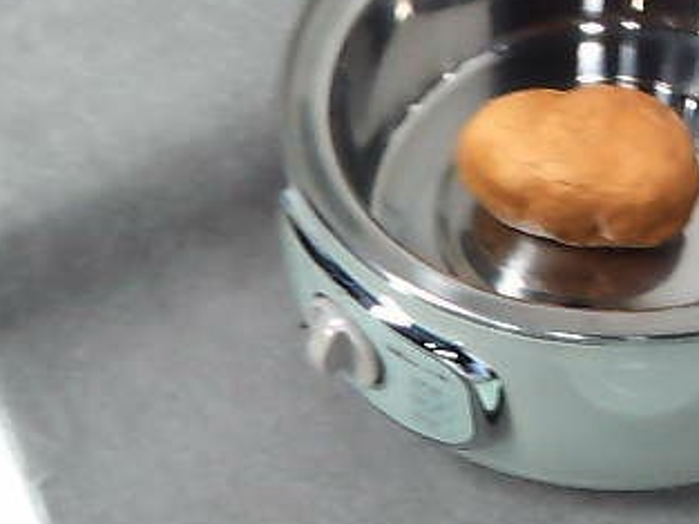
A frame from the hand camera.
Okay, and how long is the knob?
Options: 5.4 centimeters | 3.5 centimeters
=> 3.5 centimeters
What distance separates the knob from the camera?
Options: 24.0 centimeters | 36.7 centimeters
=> 36.7 centimeters
